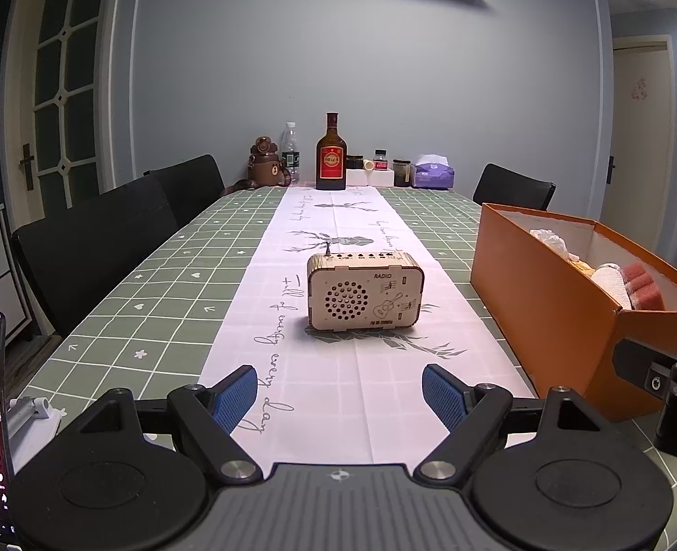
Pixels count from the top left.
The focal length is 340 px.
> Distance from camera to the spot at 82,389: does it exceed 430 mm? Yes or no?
no
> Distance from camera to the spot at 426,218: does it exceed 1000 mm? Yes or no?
no
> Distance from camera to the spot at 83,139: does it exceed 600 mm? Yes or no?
yes
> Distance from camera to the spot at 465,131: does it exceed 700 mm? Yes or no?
yes
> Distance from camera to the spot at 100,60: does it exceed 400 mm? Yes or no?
yes
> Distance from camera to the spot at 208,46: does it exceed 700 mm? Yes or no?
yes
